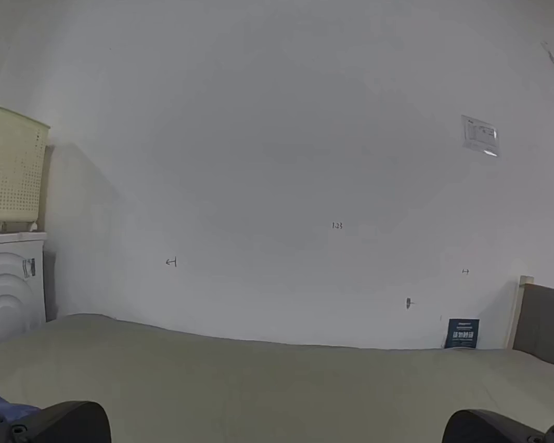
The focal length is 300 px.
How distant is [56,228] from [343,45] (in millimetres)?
1539

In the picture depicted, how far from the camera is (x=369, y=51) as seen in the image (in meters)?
1.166

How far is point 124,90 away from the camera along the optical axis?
1171mm

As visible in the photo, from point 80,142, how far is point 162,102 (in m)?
0.435

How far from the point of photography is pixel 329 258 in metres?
1.115

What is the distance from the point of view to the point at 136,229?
1136mm

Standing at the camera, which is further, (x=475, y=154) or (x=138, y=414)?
(x=475, y=154)

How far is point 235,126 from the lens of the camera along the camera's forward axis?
1148mm

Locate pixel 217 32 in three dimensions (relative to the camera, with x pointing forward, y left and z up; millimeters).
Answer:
(1172, 263, 872)

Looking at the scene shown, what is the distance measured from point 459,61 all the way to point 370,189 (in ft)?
2.872

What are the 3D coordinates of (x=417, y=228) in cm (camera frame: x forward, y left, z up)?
(112.2, -57.2, -1.4)

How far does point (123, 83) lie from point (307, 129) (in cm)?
86.8

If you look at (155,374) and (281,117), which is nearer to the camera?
(155,374)

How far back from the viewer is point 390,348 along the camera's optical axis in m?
1.085

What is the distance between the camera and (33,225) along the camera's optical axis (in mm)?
1044

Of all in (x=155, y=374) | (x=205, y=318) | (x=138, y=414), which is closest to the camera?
(x=138, y=414)

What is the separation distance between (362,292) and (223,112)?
91.0 cm

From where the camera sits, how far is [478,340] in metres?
1.077

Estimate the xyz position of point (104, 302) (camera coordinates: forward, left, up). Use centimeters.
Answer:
(112.0, 76.3, -32.9)

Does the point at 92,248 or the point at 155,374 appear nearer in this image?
the point at 155,374

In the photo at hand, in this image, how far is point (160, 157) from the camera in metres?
1.149

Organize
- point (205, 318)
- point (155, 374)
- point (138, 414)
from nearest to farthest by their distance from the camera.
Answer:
point (138, 414) → point (155, 374) → point (205, 318)

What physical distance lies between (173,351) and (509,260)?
1478mm
